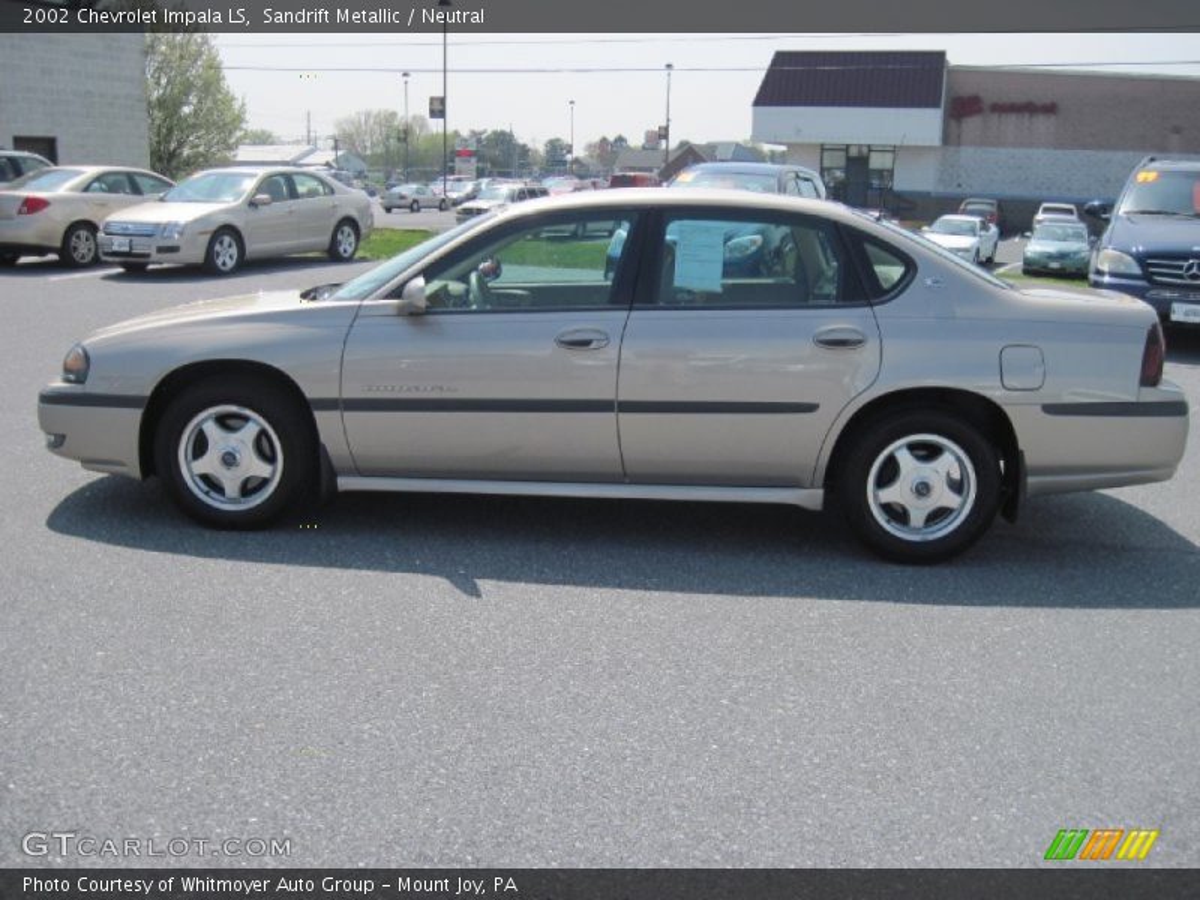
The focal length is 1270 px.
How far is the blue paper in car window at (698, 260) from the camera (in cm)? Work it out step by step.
Opposite edges: (699, 220), (699, 292)
Actual size ≈ 30.5 cm
Size in pixels = 292 - 220 = 72 px
Distance from the camera = focal length · actual size / size in pixels = 1270 · 30.5 / 72 = 538.0 cm
